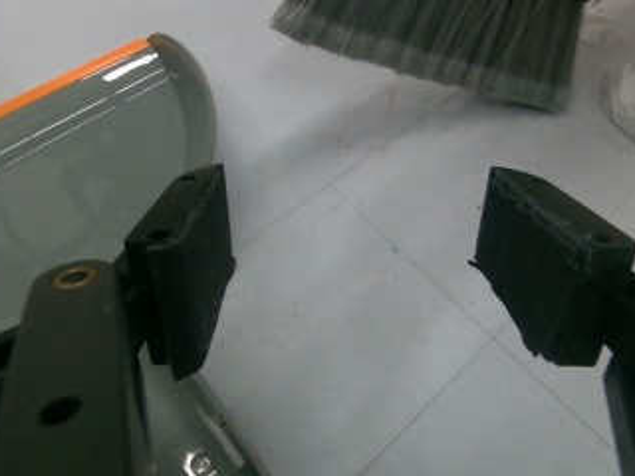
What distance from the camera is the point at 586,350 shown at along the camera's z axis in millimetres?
80

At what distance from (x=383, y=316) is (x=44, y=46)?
0.790 ft

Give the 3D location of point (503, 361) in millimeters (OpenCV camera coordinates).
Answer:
(67, 45, 152)

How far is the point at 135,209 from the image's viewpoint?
19.0 cm

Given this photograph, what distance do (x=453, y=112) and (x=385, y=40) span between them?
5.7 centimetres

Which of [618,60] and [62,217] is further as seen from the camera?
[618,60]

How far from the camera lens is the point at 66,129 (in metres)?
0.211

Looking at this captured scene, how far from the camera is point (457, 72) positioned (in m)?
0.188

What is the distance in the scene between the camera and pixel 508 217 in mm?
93

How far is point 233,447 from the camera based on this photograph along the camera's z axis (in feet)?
0.453

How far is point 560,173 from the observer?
0.627 feet

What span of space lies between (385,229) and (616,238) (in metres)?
0.110

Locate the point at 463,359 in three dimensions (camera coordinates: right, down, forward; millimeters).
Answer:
(53, 44, 154)

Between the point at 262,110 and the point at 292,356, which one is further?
the point at 262,110

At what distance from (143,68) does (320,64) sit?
0.303ft

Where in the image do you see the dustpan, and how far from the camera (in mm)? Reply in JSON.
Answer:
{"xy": [30, 179], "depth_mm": 199}

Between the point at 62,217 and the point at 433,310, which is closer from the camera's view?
the point at 433,310

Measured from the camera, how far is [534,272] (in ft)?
0.280
